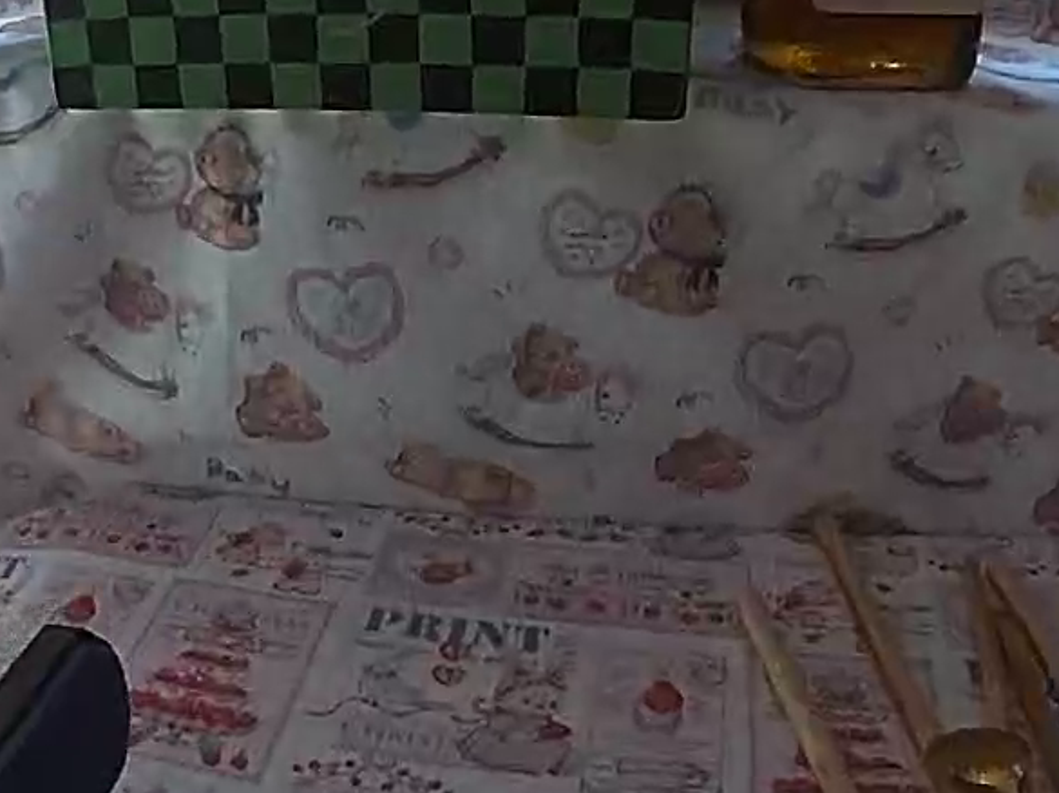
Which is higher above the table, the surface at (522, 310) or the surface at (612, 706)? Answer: The surface at (522, 310)
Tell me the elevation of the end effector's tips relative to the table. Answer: 13.2 cm
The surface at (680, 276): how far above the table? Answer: 9.4 cm
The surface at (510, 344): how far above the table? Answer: 7.0 cm
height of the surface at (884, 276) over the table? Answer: 9.6 cm
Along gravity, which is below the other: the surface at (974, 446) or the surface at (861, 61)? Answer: The surface at (974, 446)
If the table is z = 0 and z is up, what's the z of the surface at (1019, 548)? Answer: 0.0 cm
